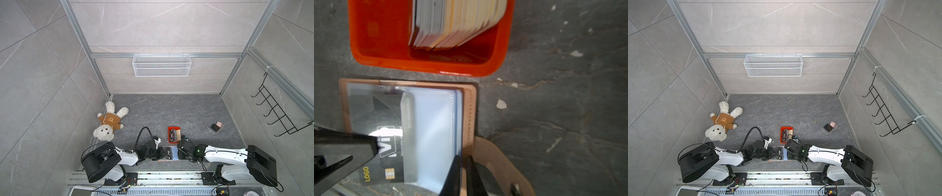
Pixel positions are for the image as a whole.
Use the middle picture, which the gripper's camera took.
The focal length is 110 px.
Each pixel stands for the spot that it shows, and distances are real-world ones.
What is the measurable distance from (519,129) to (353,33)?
129mm

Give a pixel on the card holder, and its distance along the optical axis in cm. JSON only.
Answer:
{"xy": [469, 108], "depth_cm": 9.2}

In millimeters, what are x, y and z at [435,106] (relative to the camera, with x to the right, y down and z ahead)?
(-24, 7, 94)

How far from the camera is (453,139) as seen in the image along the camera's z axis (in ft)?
0.304

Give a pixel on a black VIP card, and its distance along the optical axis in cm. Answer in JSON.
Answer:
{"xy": [370, 115], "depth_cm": 11.3}

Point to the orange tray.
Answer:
[433, 69]

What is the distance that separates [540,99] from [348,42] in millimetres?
207

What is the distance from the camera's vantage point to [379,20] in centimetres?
7.7

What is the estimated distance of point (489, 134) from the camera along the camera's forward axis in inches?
3.63

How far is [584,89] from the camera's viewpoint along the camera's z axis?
0.071m

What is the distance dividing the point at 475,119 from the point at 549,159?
6.1 cm

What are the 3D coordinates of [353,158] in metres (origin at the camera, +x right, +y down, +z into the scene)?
(-0.097, 0.049, 0.095)

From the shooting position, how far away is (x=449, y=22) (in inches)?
2.01

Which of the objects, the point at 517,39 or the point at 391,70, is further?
the point at 391,70

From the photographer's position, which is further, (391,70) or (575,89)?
(391,70)

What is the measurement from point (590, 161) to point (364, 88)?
0.202 metres

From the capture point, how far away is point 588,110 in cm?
7.2

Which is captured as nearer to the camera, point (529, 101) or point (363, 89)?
point (529, 101)

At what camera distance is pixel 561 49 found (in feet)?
0.237

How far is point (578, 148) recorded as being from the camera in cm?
7.6
